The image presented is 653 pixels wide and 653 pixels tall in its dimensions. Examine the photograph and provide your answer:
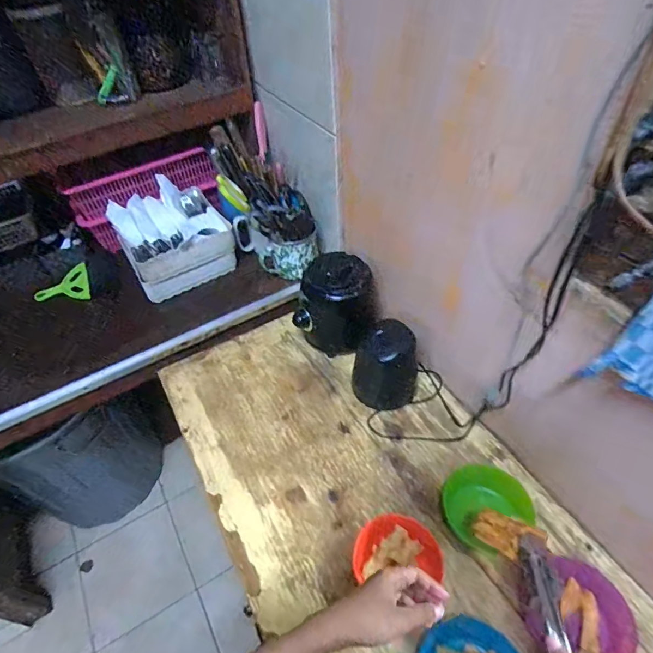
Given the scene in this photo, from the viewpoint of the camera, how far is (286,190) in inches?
33.01

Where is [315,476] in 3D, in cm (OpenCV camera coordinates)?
(-1.8, 23.8, 67.0)

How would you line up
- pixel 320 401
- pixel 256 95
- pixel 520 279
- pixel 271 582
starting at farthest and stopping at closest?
pixel 256 95 > pixel 320 401 > pixel 271 582 > pixel 520 279

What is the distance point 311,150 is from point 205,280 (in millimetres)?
365

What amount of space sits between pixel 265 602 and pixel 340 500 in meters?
0.170

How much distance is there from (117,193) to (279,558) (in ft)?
2.679

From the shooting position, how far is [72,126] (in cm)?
86.8

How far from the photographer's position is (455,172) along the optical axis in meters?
0.545

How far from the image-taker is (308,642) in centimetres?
37.5

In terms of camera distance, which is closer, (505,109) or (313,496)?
(505,109)

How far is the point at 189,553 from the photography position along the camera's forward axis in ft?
4.257

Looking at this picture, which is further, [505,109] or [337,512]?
[337,512]

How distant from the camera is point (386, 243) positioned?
756 mm

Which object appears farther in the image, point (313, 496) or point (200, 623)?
point (200, 623)

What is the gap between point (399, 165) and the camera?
0.630 meters

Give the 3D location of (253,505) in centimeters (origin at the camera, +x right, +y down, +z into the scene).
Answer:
(-11.3, 27.3, 64.3)

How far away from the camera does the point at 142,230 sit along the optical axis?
934mm

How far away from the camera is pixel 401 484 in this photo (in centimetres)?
65.7

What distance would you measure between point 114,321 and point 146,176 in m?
0.356

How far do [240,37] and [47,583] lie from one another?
154.6 cm

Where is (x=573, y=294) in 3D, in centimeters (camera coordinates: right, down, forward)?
(25.7, -3.3, 45.8)

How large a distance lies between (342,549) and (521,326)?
1.262ft

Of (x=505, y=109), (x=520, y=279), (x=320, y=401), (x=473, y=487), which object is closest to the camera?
(x=505, y=109)
